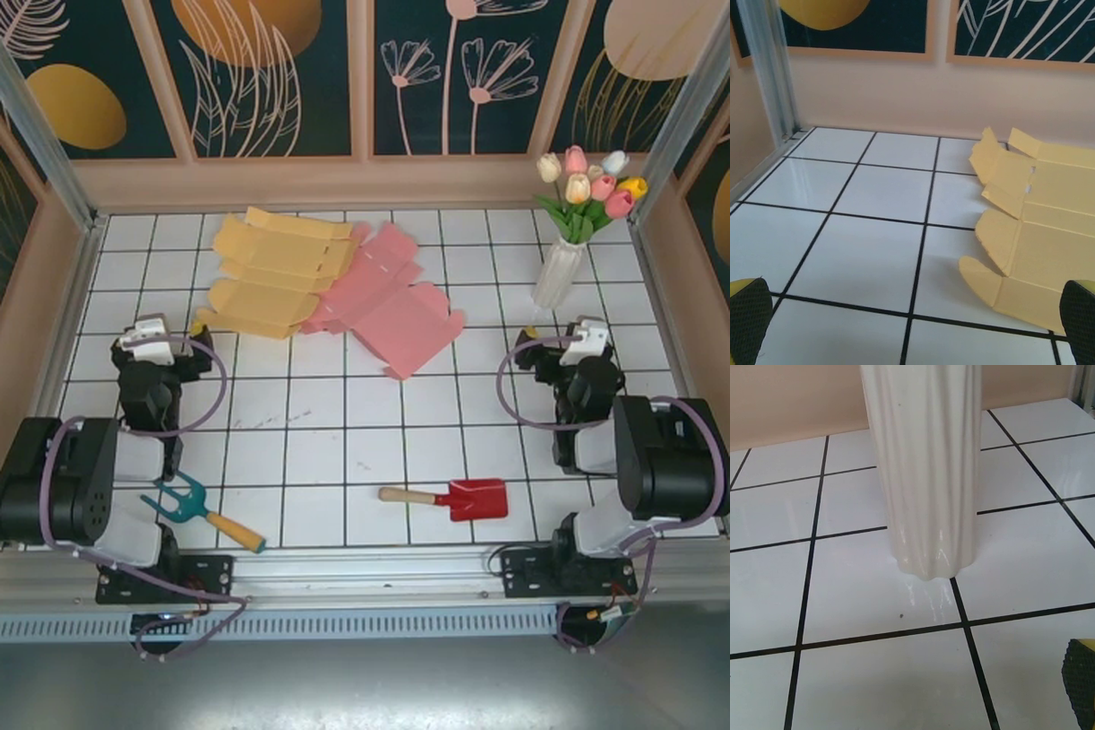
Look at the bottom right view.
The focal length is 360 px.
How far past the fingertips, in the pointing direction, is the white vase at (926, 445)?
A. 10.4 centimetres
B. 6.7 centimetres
A
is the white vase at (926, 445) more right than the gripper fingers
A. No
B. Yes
B
